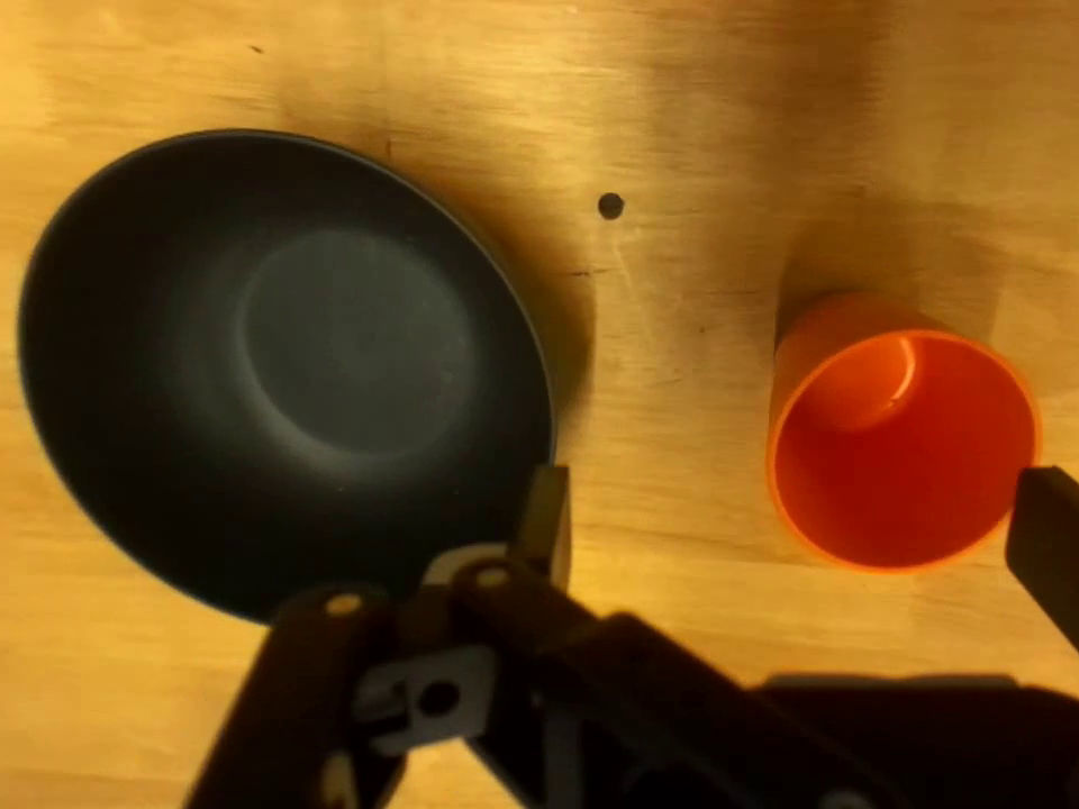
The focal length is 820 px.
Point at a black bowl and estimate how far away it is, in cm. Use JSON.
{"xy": [345, 338], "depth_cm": 32.4}
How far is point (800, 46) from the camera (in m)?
0.278
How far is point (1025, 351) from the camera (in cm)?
31.3
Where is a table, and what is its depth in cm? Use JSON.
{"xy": [661, 451], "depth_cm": 33.9}
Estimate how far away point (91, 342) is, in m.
0.289
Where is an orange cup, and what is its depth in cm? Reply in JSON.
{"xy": [901, 451], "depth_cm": 29.0}
